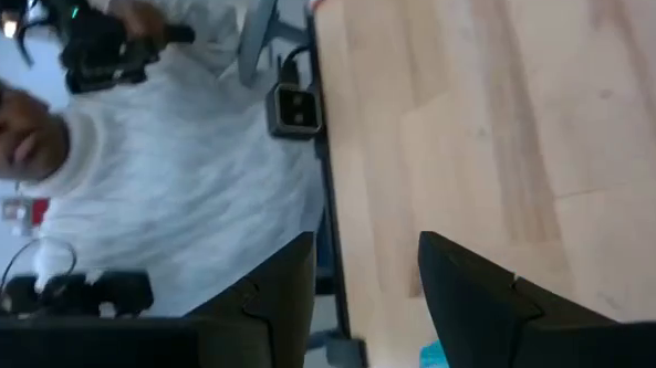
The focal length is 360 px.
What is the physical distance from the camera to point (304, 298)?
0.08m

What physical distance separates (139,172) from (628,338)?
1.506ft

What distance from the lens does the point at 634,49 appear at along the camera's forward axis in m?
0.15

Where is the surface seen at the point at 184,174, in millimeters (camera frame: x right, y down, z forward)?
(-169, -12, 422)

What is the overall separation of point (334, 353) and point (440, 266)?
0.28m

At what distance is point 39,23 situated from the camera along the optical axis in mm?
395

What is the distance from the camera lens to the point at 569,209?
0.18m

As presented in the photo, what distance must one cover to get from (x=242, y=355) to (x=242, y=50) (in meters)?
0.52

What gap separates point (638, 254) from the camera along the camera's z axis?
0.501ft

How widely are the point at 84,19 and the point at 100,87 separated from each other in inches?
2.78

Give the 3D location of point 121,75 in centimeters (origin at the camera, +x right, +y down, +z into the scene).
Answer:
(-23.1, -12.1, 39.9)

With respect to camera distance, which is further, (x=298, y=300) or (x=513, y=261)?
(x=513, y=261)

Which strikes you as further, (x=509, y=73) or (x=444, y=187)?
(x=444, y=187)

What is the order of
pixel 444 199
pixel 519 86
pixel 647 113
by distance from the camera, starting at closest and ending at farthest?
pixel 647 113
pixel 519 86
pixel 444 199

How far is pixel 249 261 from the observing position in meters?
0.42

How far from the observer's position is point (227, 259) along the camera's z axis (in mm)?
419

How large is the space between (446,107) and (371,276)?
0.15 metres

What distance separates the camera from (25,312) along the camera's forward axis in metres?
0.36

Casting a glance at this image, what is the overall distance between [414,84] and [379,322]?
0.627ft

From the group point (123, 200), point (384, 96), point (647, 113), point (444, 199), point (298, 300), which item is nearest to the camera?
point (298, 300)

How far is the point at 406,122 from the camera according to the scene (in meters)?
0.27

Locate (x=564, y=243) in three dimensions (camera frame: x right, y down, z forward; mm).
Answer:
(120, 30, 177)
